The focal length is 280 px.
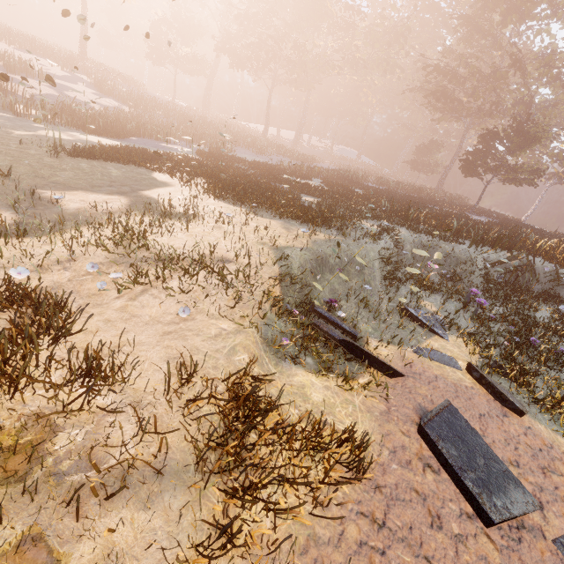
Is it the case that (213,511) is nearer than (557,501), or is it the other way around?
(213,511)

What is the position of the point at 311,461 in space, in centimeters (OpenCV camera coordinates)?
(36, 220, 346)

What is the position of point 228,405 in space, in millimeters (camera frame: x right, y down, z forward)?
(-665, 1544, 3518)

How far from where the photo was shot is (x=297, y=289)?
23.3ft

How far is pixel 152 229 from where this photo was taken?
6945 millimetres

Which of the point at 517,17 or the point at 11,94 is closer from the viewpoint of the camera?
the point at 11,94

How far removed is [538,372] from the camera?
21.0 ft

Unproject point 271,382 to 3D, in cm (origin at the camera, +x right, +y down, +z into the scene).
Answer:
(-17, 164, 464)

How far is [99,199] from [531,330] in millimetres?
13701

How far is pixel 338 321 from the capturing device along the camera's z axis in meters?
5.74

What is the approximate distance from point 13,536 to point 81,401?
1.27 m

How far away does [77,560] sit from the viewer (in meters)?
2.21

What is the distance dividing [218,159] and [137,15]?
219ft

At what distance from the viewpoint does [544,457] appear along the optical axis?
14.8 feet

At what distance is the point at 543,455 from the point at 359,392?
10.1 feet

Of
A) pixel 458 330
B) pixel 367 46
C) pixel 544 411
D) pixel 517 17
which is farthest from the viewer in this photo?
pixel 367 46

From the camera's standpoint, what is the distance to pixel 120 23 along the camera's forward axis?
5469 cm

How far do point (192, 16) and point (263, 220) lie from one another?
56.4 meters

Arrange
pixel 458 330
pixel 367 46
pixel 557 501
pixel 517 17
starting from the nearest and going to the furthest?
pixel 557 501 → pixel 458 330 → pixel 517 17 → pixel 367 46

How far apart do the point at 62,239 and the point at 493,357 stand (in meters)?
10.3

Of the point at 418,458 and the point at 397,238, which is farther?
the point at 397,238

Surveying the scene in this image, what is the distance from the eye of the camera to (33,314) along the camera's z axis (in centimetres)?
427

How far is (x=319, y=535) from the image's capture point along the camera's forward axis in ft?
9.66
